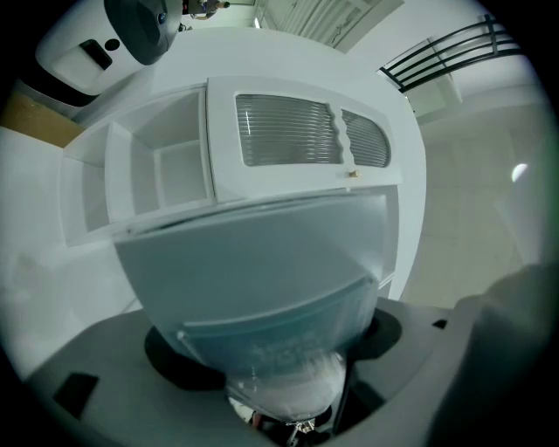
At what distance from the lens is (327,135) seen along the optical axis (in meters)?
0.296

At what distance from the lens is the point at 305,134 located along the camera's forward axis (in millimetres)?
277

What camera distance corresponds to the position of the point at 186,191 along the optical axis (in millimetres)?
427

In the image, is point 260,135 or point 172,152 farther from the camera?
point 172,152

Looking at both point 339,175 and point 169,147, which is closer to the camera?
point 339,175

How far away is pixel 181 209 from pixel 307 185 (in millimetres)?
266

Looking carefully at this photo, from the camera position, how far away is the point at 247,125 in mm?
235

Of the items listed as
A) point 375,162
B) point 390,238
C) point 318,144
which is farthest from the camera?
point 390,238

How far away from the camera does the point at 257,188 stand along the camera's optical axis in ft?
0.819

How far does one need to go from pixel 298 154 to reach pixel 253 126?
116mm

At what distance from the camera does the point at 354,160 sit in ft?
1.071

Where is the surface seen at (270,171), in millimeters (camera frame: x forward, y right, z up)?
(253, -17, 108)

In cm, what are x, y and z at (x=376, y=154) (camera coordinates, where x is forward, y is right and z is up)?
(36.3, 33.6, 24.7)

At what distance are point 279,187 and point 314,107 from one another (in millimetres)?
255

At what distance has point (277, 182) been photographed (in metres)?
0.261

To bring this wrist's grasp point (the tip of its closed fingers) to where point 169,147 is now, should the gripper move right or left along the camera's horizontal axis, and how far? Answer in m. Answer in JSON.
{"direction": "left", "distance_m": 0.428}

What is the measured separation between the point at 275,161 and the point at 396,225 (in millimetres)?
587

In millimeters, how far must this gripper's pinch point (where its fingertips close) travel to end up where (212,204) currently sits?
211

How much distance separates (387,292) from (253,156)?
32.64 inches

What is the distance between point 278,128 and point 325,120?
147mm

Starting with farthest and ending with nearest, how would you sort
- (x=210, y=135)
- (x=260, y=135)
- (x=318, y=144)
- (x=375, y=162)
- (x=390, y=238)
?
(x=390, y=238), (x=375, y=162), (x=318, y=144), (x=260, y=135), (x=210, y=135)

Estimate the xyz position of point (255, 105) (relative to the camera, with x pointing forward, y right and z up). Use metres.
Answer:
(0.233, -0.052, 0.270)

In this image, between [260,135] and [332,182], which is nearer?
[260,135]

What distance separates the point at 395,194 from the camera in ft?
1.491

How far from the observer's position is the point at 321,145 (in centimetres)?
29.2

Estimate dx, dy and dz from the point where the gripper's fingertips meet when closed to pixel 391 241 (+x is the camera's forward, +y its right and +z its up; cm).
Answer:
(39.4, 51.8, -2.2)
